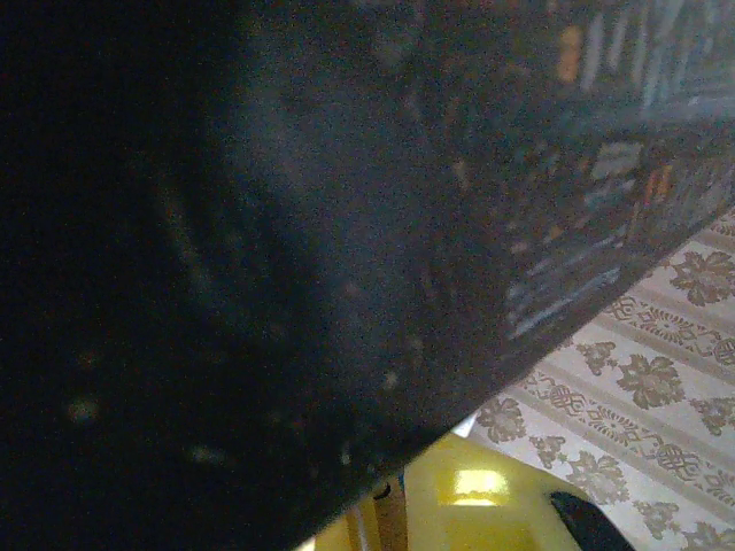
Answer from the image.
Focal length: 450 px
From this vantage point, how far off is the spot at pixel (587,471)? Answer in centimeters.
56.6 cm or so.
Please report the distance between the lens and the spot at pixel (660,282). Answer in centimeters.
Roughly 55.2 cm from the viewpoint.
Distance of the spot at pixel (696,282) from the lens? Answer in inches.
21.0 in from the camera.
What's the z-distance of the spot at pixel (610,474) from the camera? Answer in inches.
Somewhere near 21.8 in.
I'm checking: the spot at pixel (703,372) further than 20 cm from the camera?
yes
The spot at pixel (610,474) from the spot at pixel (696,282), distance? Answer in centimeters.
Roughly 25.8 cm.
